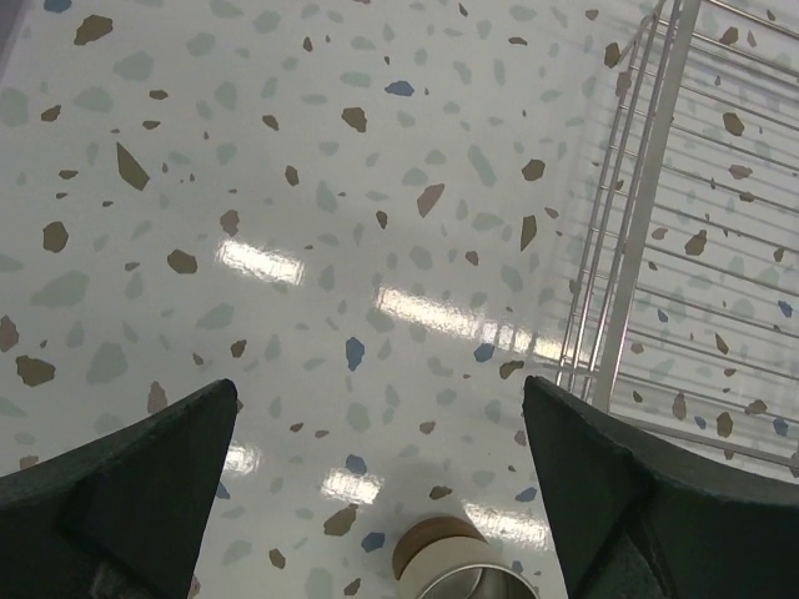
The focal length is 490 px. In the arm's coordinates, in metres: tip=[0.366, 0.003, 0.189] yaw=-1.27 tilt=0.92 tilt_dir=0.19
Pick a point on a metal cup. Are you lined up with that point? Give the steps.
Metal cup: pixel (456, 568)
Going straight down, the gripper lands at: (352, 358)
Offset right in the image ~ 0.049 m
Offset up in the image ~ -0.102 m
Image right, in the arm's axes = (cos(yaw), sin(yaw)) = (cos(-1.27), sin(-1.27)) = (0.296, -0.955)
Image up, in the arm's axes = (-sin(yaw), cos(yaw)) = (0.955, 0.296)
Move = offset right * image right + offset up * image up = 0.049 * (0.296, -0.955) + (-0.102) * (0.955, 0.296) = (-0.083, -0.077) m
Target = tip + move = (0.366, 0.003) + (-0.083, -0.077) = (0.283, -0.074) m
Distance to move = sqrt((-0.083)**2 + (-0.077)**2) = 0.113 m
Lined up (within 0.02 m)? 0.113 >= 0.02, so no
